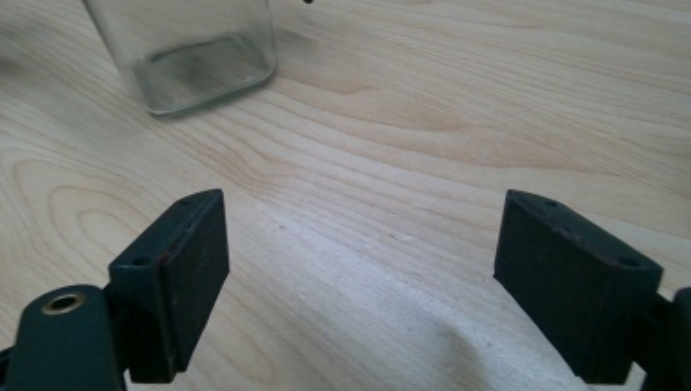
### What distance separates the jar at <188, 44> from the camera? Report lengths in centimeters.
The jar at <188, 44> sits about 16.9 centimeters away.

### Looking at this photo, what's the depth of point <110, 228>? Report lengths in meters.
I'd say 0.146 meters.

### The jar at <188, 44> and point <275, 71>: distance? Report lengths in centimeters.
That's roughly 5.0 centimeters.

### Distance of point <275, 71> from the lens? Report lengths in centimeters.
20.8 centimeters or so.

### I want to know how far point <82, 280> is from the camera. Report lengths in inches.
Approximately 5.2 inches.

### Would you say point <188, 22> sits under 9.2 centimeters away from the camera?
No.

